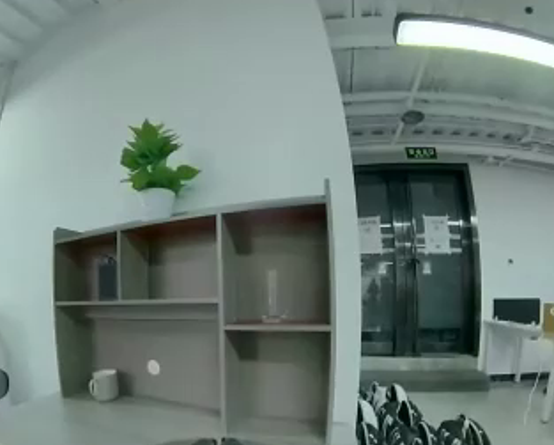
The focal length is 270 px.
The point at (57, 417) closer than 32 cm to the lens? No.
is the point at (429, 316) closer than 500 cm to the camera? Yes.
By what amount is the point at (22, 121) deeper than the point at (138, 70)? Behind the point at (138, 70), at a greater camera distance, sits the point at (22, 121), by 17.0 cm.
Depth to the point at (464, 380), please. The image puts the point at (464, 380) at a depth of 238.8 cm.
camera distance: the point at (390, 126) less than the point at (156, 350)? No.
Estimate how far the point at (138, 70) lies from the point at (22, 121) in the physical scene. The vector from the point at (22, 121) to the point at (138, 70) has a length of 89.4 cm.
